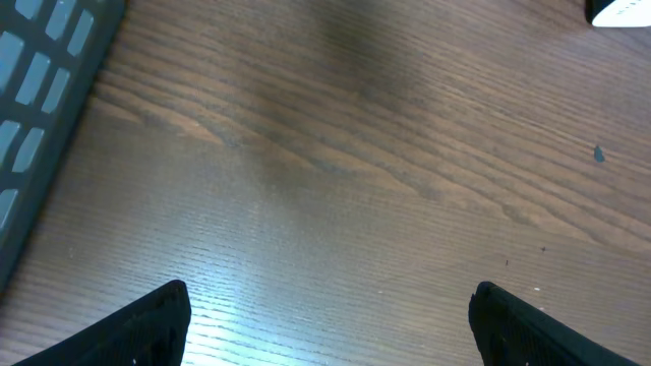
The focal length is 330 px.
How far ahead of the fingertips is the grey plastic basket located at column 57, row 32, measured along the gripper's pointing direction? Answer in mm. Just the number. 114
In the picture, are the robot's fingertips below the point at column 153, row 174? yes
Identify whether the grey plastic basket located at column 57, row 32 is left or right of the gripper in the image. left
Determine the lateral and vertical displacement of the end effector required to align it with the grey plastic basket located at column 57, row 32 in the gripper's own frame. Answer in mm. left 138, up 68
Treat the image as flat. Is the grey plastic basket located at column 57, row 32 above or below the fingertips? above
